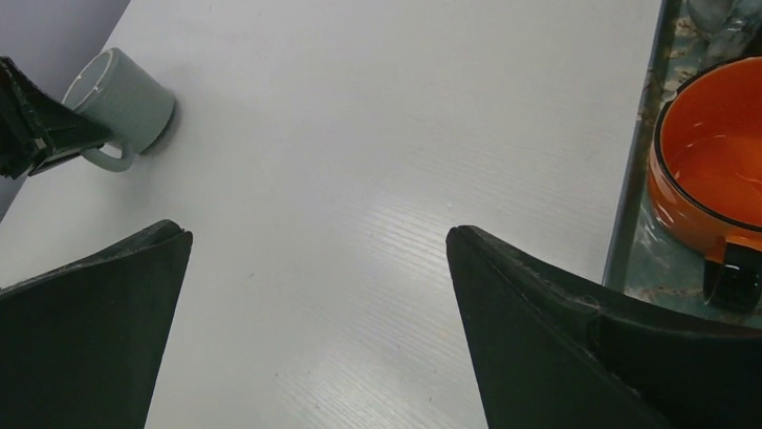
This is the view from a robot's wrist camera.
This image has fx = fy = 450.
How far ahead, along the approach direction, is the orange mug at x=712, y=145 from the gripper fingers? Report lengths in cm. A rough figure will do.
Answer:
11
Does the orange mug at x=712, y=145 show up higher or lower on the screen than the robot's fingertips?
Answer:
higher
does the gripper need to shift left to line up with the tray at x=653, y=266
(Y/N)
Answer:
N
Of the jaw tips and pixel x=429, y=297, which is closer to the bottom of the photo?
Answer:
pixel x=429, y=297
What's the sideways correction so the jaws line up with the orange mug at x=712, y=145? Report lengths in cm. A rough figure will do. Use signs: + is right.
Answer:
24
